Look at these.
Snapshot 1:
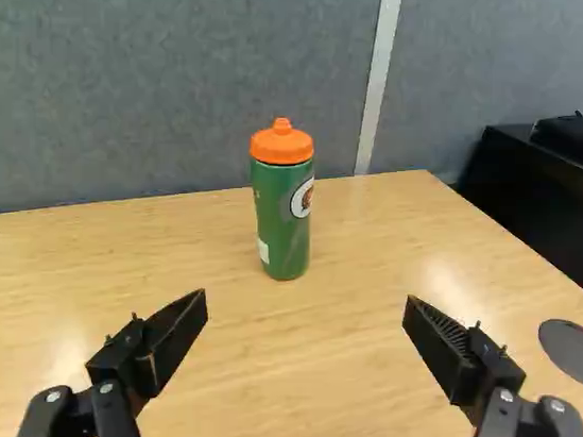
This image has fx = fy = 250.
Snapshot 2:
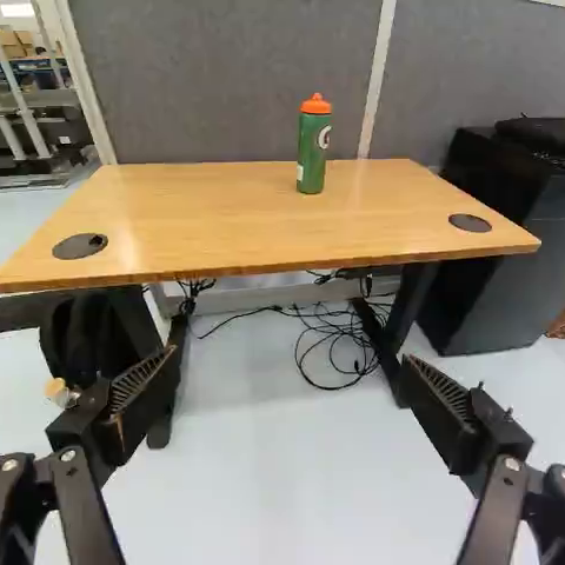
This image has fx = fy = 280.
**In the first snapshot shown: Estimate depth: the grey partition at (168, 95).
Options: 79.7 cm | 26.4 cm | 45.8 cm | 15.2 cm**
45.8 cm

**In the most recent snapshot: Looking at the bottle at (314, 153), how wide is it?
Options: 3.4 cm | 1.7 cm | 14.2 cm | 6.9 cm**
6.9 cm

